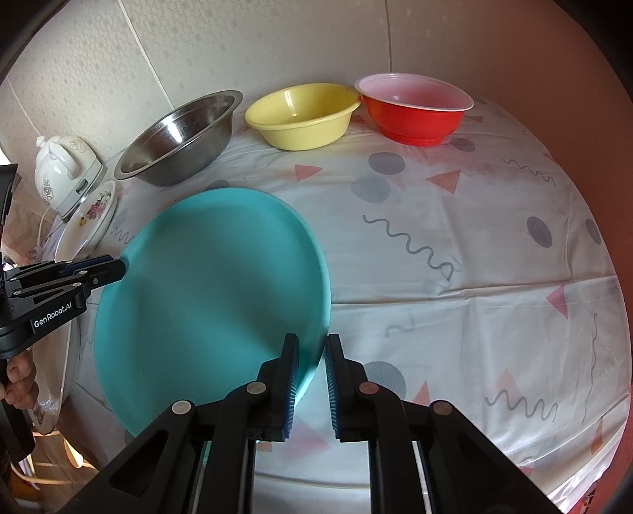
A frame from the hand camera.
### Give me the range from the camera to the surface at [145, 106].
11.7 inches

### Estimate how far from the lens the surface at [404, 371] is.
4.5 inches

### Is the camera more than 10 inches away from the surface at [452, 288]? True or false?
False

### Determine the distance from the surface at [401, 267] to the surface at [452, 288].
1.4 inches

### What's the distance to the surface at [287, 183] from the camera position?
7.6 inches

